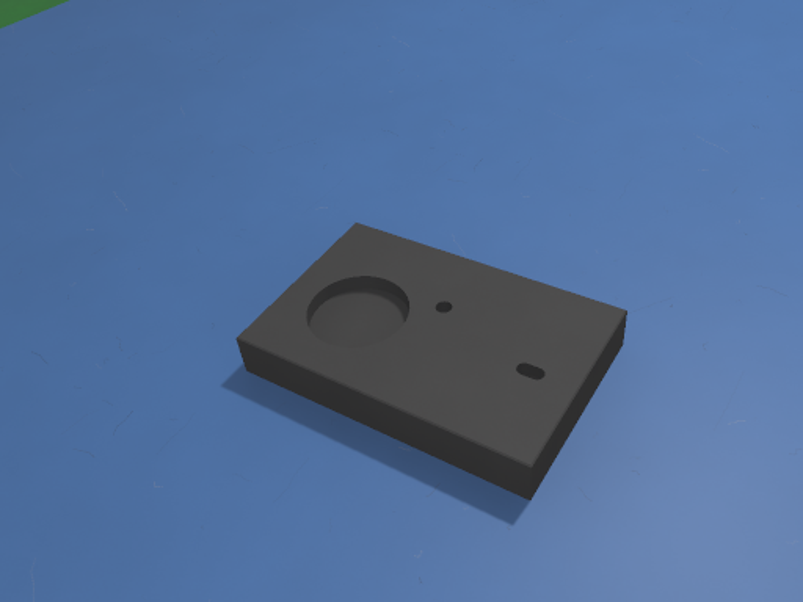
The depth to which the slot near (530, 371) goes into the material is 0.5 cm.
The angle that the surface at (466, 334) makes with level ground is 0°.
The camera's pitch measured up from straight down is 48°.
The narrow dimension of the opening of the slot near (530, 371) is 0.5 cm.
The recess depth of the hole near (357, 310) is 0.6 cm.
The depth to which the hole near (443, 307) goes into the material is 0.4 cm.
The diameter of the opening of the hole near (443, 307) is 0.6 cm.
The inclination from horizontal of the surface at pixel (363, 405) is 90°.
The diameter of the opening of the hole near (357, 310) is 3.5 cm.
